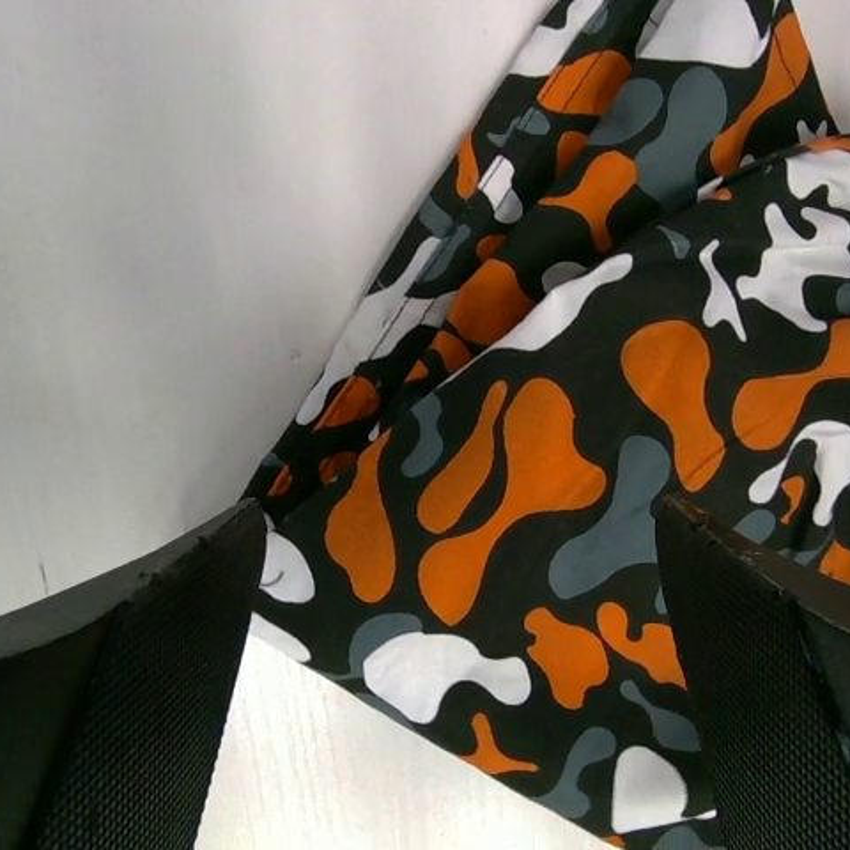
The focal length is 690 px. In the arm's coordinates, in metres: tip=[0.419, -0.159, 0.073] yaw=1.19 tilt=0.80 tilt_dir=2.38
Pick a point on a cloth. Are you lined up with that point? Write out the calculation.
Cloth: pixel (659, 284)
Spot straight below the gripper: (413, 476)
Gap right in the image ≈ 0.070 m
Gap up in the image ≈ 0.049 m
Image right, in the arm's axes = (cos(yaw), sin(yaw)) = (cos(1.19), sin(1.19)) = (0.372, 0.928)
Image up, in the arm's axes = (-sin(yaw), cos(yaw)) = (-0.928, 0.372)
Move = gap right × image right + gap up × image up = 0.070 × (0.372, 0.928) + 0.049 × (-0.928, 0.372) = (-0.019, 0.083) m
Target = tip + move = (0.419, -0.159) + (-0.019, 0.083) = (0.400, -0.076) m
Distance to move = √((-0.019)² + 0.083²) = 0.085 m
Lined up (within 0.02 m)? 0.085 ≥ 0.02, so no
